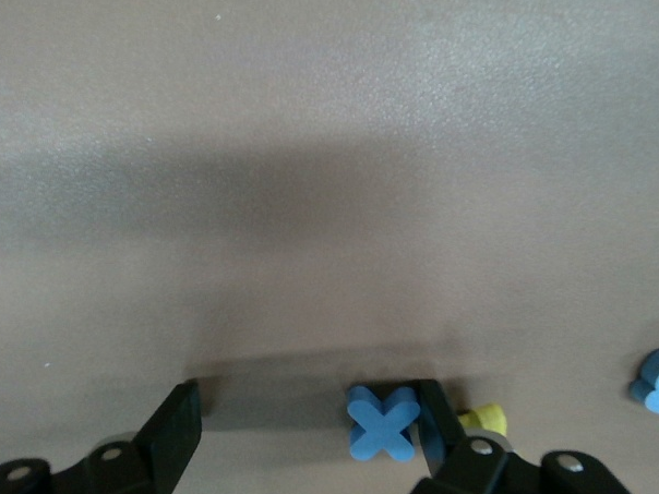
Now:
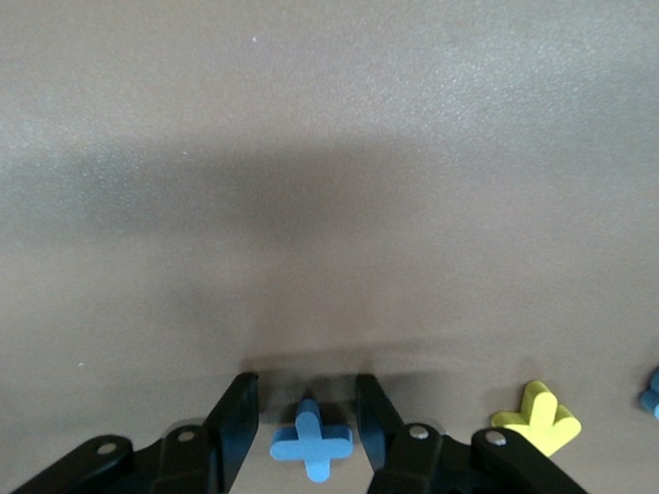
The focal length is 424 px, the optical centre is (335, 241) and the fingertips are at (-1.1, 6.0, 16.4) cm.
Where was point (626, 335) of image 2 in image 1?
[615, 323]
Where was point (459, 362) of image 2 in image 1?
[450, 360]
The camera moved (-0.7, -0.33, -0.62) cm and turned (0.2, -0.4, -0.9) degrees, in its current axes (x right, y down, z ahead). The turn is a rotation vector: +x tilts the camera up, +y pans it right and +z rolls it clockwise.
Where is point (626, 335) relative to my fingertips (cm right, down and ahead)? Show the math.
Same point in image 1: (615, 323)
Lens distortion: small
Without the rotation = (615, 323) rotated by (-0.2, 0.4, 0.9) degrees = (618, 329)
Shift in x = 618 - 626 = -8 px, too small to triangulate
Depth ≈ 14.5 cm
Right of the camera ≈ 10.1 cm
Down from the camera ≈ 3.3 cm
From the fingertips = (right, down, depth) - fingertips = (10.1, 3.3, 14.5) - (-1.1, 6.0, 16.4) = (11.2, -2.7, -1.9) cm
Between the fingers? no
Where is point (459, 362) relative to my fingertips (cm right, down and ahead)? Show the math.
Same point in image 1: (450, 360)
Lens distortion: small
Without the rotation = (450, 360) rotated by (-0.2, 0.4, 0.9) degrees = (451, 364)
Shift in x = 451 - 459 = -8 px, too small to triangulate
Depth ≈ 14.9 cm
Right of the camera = (x - centre x) × depth / focal length = (459 - 335) × 14.9 / 424 = 4.4 cm
Down from the camera = (y - centre y) × depth / focal length = (362 - 241) × 14.9 / 424 = 4.3 cm
From the fingertips = (right, down, depth) - fingertips = (4.4, 4.3, 14.9) - (-1.1, 6.0, 16.4) = (5.5, -1.7, -1.5) cm
Between the fingers? no
